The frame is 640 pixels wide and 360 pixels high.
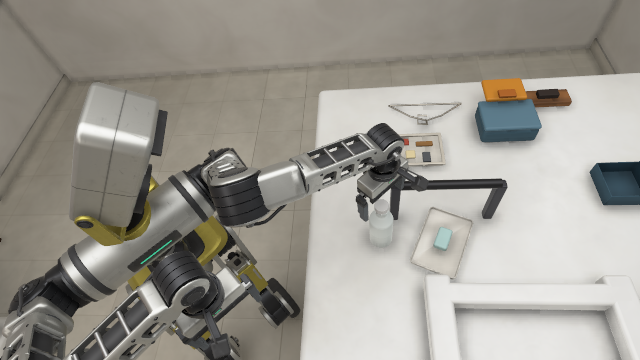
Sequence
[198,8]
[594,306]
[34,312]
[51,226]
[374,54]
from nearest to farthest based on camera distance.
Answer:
[34,312], [594,306], [51,226], [198,8], [374,54]

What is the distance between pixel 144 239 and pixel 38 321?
0.702 ft

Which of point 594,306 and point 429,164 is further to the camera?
point 429,164

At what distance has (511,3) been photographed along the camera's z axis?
237.1 centimetres

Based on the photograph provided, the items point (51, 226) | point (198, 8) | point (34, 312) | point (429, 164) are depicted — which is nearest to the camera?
point (34, 312)

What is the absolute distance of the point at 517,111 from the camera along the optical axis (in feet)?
3.77

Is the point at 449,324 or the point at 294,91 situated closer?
the point at 449,324

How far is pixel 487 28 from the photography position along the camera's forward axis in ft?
8.27

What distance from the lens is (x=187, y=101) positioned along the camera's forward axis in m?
2.80

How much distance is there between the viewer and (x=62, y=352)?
2.133 ft

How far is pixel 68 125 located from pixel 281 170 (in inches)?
112.53

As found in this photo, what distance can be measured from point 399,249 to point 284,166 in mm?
535

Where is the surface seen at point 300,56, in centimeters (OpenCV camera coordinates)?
(-14.2, -89.7, 278.0)

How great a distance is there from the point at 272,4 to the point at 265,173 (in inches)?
85.61

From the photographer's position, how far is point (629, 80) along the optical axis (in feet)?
4.12

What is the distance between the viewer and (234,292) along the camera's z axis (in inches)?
23.80

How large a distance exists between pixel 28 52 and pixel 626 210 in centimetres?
349.3

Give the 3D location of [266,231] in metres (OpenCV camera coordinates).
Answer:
(-0.296, 0.285, 2.114)

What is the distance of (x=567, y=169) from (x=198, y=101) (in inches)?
93.71

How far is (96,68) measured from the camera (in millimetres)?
2968

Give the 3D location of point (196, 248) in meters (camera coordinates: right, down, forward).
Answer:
(-0.355, 0.197, 1.100)

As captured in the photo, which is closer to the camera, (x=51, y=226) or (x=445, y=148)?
(x=445, y=148)

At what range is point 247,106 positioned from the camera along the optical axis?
2690mm
